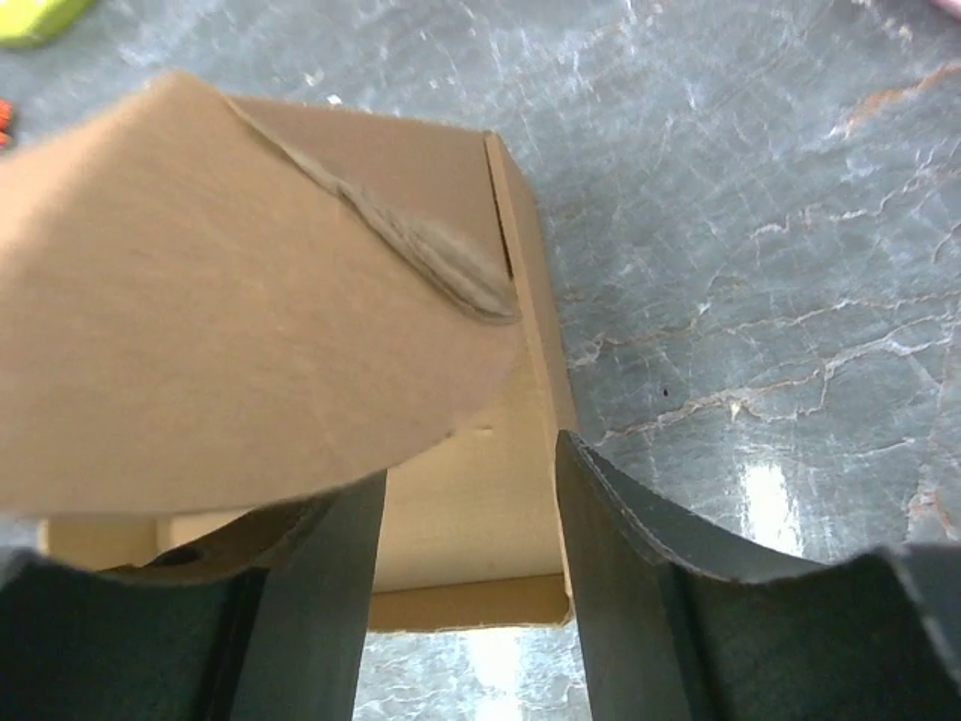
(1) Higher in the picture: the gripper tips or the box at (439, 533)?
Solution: the gripper tips
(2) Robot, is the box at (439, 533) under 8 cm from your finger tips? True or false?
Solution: false
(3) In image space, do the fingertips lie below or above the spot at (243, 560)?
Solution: above
